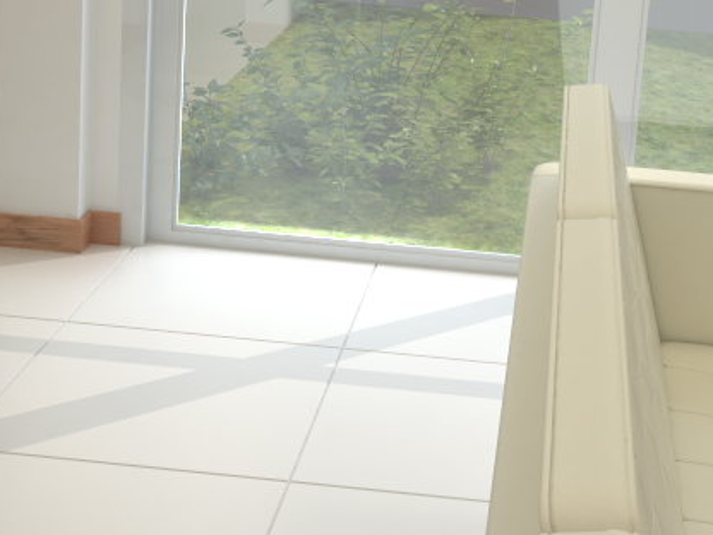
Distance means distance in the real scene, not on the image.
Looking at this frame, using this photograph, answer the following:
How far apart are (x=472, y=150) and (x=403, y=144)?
0.20 metres

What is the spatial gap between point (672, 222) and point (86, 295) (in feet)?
6.17

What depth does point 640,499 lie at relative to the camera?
125 cm

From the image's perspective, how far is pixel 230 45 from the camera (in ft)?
14.1

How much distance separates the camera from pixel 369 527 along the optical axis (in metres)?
3.03

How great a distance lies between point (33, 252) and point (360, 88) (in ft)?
3.36

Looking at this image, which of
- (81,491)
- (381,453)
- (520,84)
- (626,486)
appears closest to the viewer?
(626,486)

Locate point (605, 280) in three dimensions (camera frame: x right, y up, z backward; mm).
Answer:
(274, -15, -1673)

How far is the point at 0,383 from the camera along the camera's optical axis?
11.7 feet

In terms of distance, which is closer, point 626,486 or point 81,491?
point 626,486

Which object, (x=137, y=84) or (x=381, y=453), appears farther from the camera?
(x=137, y=84)

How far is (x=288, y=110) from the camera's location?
4.34m

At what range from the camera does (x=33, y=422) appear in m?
3.39

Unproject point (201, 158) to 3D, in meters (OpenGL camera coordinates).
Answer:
(-0.45, 0.32, -4.42)

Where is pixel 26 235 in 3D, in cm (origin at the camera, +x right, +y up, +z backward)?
(-92, 10, -439)

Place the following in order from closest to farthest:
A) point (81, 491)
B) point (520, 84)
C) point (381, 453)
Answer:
point (81, 491), point (381, 453), point (520, 84)

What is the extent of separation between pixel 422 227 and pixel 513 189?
0.29 meters

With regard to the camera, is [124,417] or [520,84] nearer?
[124,417]

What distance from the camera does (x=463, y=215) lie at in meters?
4.37

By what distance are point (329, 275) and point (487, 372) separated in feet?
2.43

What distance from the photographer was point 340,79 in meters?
4.28

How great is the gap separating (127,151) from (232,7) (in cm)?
51

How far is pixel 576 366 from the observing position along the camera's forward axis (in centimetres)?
146
